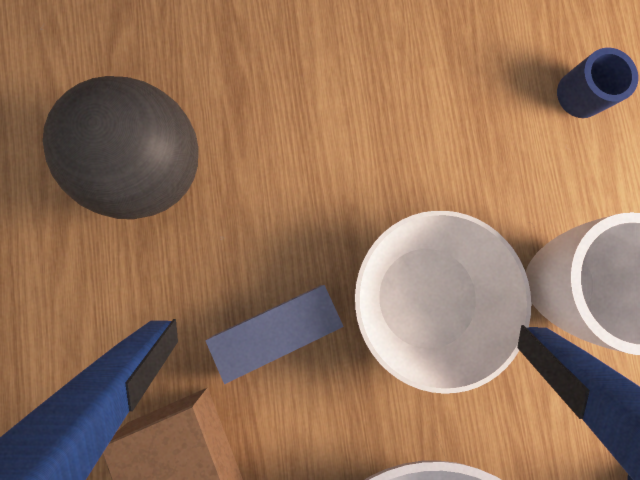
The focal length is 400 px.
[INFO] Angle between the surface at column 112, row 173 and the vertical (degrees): 54
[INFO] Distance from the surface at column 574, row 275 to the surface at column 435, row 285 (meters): 0.07
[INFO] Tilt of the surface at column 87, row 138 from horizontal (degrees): 10
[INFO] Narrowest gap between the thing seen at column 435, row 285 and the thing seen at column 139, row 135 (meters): 0.09
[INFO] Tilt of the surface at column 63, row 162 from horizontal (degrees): 37
